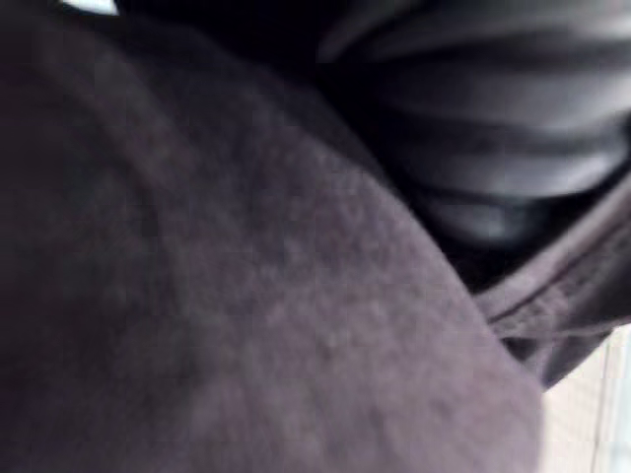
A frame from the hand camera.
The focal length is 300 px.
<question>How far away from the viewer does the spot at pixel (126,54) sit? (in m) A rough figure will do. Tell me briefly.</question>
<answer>Approximately 0.05 metres.</answer>
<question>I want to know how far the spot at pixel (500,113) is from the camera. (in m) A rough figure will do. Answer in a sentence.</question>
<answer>I'd say 0.05 metres.</answer>
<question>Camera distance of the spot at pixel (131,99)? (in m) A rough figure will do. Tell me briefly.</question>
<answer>Looks like 0.05 metres.</answer>
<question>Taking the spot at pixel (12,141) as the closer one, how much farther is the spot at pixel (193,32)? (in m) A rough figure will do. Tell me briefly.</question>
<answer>Just about 0.02 metres.</answer>
